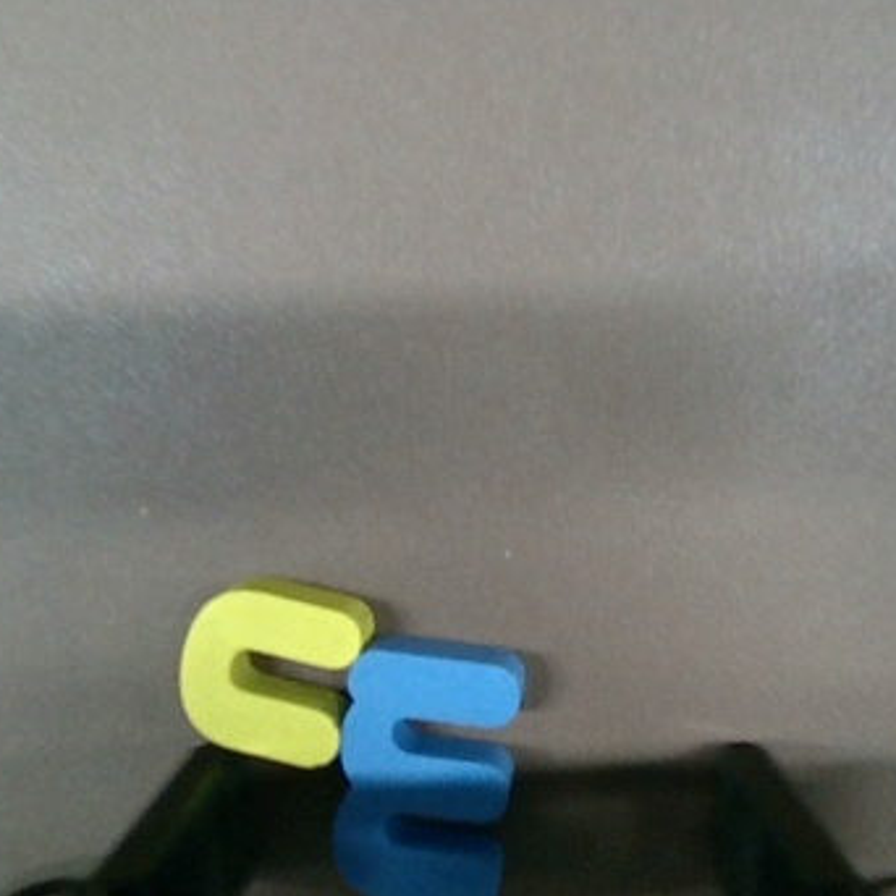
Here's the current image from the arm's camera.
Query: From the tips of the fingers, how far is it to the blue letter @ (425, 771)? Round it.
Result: I'd put it at 2 cm.
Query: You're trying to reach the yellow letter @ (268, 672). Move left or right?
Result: The yellow letter @ (268, 672)? left.
